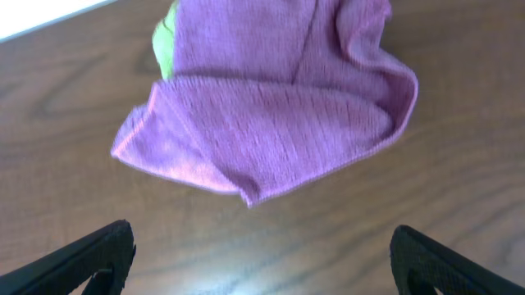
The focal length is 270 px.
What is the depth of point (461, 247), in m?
0.211
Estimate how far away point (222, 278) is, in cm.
24.1
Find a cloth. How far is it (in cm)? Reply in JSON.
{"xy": [285, 101], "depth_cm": 18.2}
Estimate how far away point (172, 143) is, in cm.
19.8
